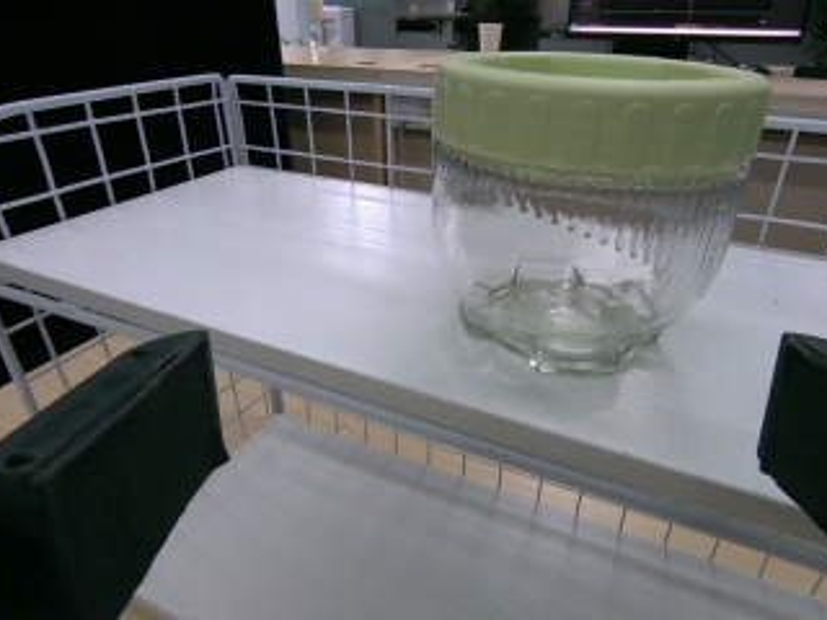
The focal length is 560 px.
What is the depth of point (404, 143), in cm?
159.3
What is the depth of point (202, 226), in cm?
25.0
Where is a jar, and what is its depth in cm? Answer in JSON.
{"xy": [595, 145], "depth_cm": 11.3}
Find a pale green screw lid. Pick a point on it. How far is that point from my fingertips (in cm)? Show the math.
Where the fingertips would meet: at (480, 342), depth ~ 11.2 cm
Pale green screw lid: at (559, 109), depth ~ 11.2 cm
Ahead = object depth - fingertip depth = 11.2 - 11.2 = 0.0 cm
Right of the fingertips ~ 1.6 cm
Down from the fingertips ~ -4.7 cm
Distance = sqrt(ahead**2 + right**2 + down**2) = sqrt(0.0**2 + 1.6**2 + (-4.7)**2) = 5.0 cm
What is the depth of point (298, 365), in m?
0.162
